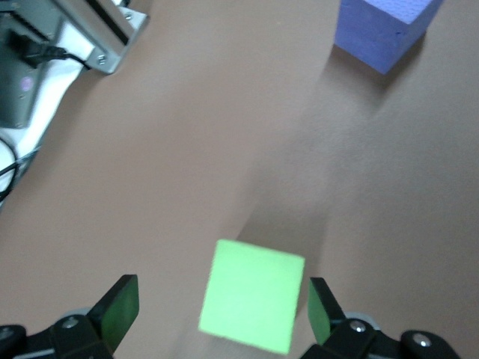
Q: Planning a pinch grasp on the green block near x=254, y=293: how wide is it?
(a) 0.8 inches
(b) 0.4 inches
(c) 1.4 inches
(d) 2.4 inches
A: d
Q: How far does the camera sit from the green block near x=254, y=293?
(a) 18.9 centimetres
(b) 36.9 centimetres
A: a
